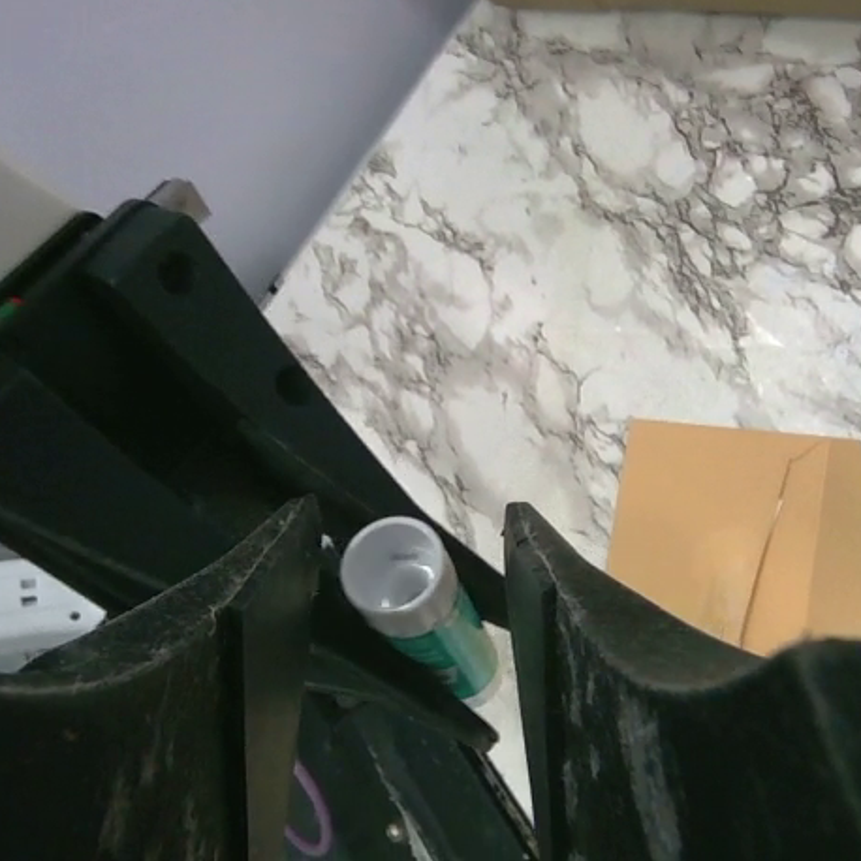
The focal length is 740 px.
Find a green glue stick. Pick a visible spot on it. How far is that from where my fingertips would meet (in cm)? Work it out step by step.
Where the fingertips would meet: pixel (411, 517), depth ≈ 14.9 cm
Green glue stick: pixel (399, 574), depth ≈ 14.0 cm
Forward = object depth - fingertip depth = 14.0 - 14.9 = -0.9 cm
Right of the fingertips ≈ -0.2 cm
Down from the fingertips ≈ 1.0 cm
Distance = √(forward² + right² + down²) = √((-0.9)² + (-0.2)² + 1.0²) = 1.4 cm
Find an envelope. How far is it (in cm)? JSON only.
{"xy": [749, 532], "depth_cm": 39.6}
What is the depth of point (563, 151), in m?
0.518
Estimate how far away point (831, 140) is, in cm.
41.0
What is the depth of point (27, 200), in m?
0.140
